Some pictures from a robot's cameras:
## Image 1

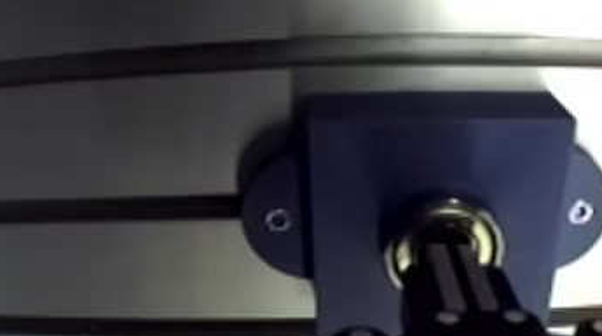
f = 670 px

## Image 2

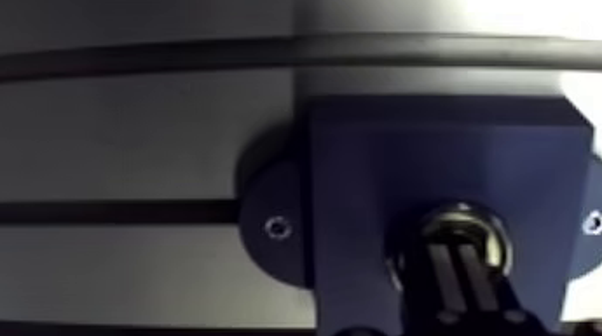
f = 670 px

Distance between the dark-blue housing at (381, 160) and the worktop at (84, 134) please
approximately 9.1 centimeters

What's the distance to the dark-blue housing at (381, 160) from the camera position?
approximately 17.0 centimeters

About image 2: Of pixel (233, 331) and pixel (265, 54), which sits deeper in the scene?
pixel (233, 331)

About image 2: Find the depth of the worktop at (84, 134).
approximately 19.8 centimeters

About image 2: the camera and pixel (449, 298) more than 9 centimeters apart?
yes

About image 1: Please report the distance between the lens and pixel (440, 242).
approximately 17.6 centimeters

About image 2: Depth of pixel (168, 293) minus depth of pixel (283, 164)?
approximately 3.0 centimeters

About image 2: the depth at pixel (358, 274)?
approximately 18.4 centimeters

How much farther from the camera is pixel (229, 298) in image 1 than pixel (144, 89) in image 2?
4.0 centimeters

